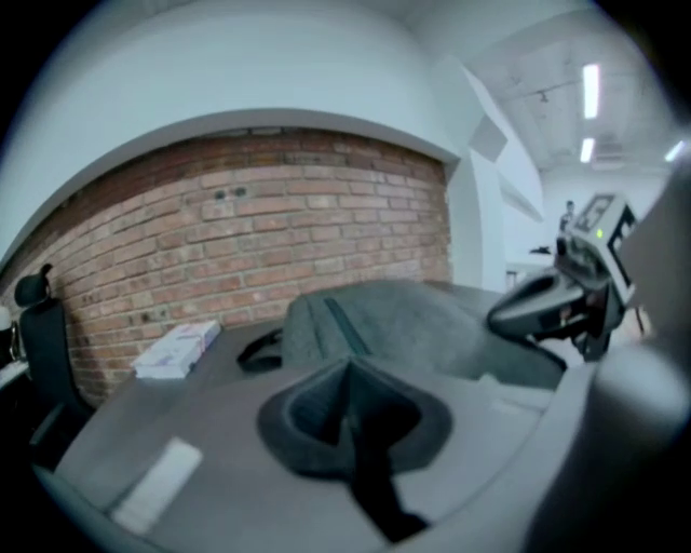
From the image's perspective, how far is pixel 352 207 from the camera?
603 mm

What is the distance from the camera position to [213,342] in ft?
1.237

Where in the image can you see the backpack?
(410, 323)

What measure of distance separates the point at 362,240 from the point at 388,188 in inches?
10.81

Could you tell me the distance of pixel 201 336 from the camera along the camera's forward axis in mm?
346

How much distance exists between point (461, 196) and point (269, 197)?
95.4 cm

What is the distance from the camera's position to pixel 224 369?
0.274m

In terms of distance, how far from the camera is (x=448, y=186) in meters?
0.790

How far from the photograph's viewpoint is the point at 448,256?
33.90 inches

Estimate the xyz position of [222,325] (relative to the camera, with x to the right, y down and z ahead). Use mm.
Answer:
(-424, 167, 469)

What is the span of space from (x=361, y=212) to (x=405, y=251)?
10.93 inches

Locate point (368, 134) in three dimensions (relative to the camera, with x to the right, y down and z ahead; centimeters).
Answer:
(9.1, -57.2, 52.4)

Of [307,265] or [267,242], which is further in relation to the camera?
[307,265]

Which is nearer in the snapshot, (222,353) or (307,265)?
(222,353)

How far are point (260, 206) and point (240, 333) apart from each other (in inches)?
16.33

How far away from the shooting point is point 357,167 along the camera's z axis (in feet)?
1.931

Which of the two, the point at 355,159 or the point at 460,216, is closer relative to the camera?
the point at 355,159

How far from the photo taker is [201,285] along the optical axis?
0.431m
